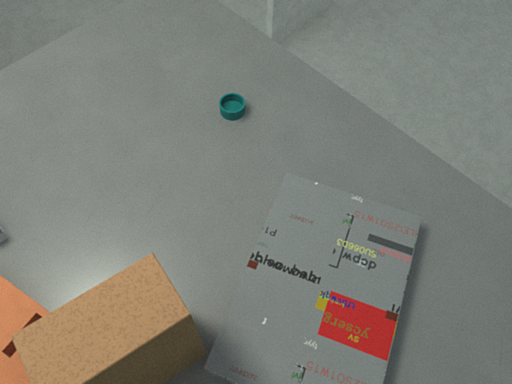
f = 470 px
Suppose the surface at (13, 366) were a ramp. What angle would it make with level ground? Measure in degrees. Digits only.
0
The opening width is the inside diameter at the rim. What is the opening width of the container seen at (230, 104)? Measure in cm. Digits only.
3
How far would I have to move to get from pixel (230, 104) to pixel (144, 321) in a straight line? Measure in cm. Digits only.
35
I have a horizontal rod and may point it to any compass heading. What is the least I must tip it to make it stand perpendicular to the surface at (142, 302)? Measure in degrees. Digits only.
90
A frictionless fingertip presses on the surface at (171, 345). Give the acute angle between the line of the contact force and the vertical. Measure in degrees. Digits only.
90
